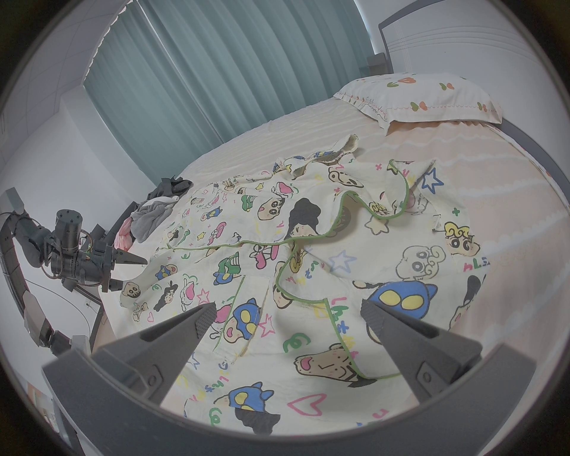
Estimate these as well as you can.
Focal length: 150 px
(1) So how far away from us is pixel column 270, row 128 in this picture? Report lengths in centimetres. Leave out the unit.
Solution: 75.6
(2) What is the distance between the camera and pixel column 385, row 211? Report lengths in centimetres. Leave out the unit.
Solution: 13.8
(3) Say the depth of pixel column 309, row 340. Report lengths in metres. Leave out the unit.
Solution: 0.097
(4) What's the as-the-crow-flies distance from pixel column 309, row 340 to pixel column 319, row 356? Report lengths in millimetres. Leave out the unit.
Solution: 14
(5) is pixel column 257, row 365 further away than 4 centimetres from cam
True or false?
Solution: True.
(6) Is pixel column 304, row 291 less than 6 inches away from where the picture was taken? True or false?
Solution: True.
